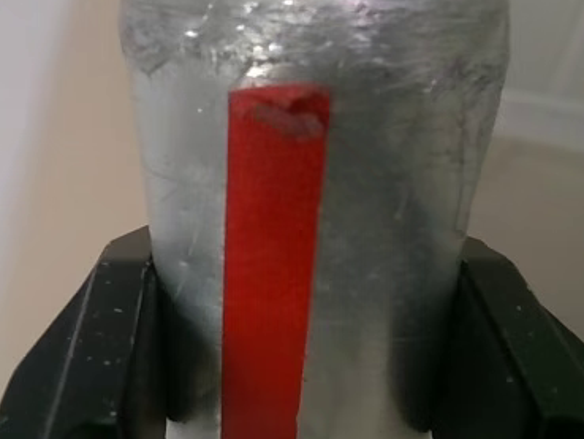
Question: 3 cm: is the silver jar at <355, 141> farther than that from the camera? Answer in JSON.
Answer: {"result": true}

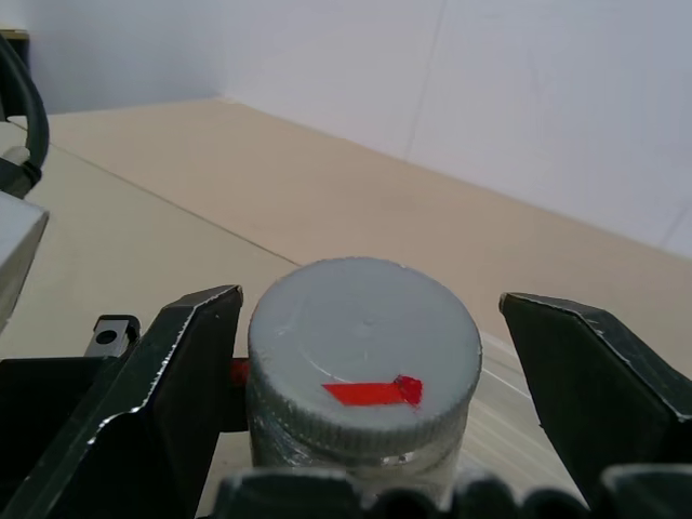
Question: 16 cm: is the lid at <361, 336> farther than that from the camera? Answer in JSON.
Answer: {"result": false}

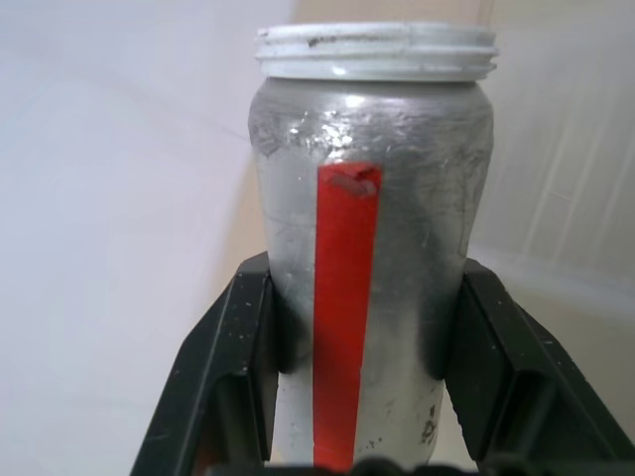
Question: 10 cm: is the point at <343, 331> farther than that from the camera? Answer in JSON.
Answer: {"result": false}

